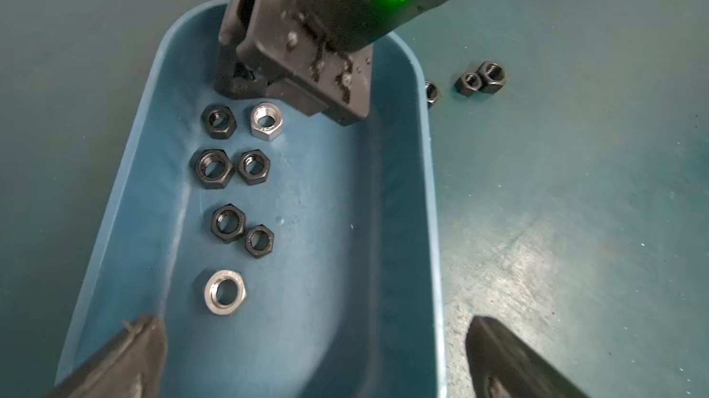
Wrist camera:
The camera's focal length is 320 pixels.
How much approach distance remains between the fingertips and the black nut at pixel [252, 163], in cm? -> 14.1 cm ahead.
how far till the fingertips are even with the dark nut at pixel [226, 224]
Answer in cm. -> Roughly 10.9 cm.
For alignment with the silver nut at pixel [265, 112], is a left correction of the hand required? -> Yes.
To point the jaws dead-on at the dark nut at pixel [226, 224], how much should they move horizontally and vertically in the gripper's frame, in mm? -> Move 59 mm left and 48 mm down.
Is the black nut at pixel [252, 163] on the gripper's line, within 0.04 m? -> No.
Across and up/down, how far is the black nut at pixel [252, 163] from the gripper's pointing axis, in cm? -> You'd move 4.6 cm left and 2.2 cm down.
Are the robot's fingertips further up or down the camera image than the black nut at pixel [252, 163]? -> In the camera image, the robot's fingertips appear further down.
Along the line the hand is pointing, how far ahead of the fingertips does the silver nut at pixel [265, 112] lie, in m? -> Looks like 0.169 m.
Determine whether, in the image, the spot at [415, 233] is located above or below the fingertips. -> The spot at [415, 233] appears above the fingertips in the image.
